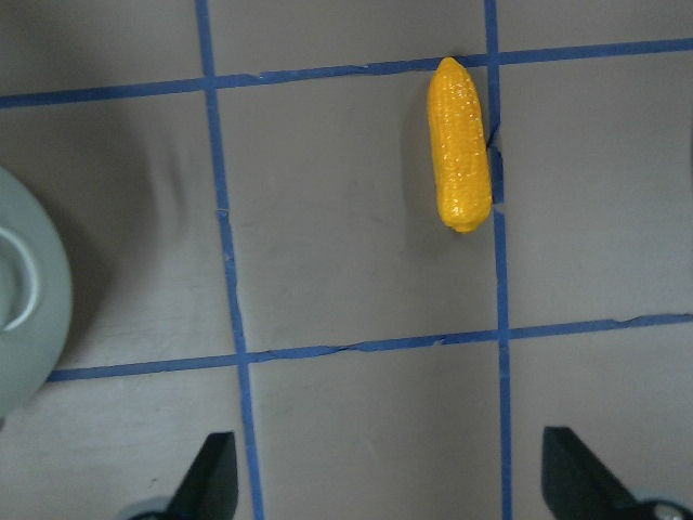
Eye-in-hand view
left-right and up-down from the gripper axis to the corn @ (458, 145) (cm; use signs: + is right and down) ... (7.2, -12.5)
the corn @ (458, 145) range from camera (cm) ... 38.8
